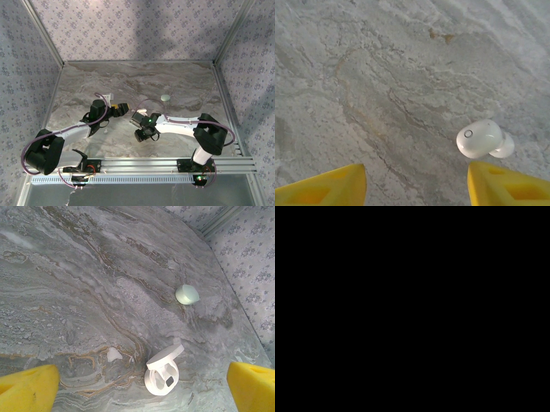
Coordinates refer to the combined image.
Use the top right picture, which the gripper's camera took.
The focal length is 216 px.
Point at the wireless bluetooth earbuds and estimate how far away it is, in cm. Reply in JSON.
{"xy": [483, 139], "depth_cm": 10.3}
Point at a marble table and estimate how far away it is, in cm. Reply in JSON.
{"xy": [347, 42], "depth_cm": 10.5}
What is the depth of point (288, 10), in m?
0.104
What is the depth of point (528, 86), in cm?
10.2
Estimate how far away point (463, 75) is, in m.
0.104
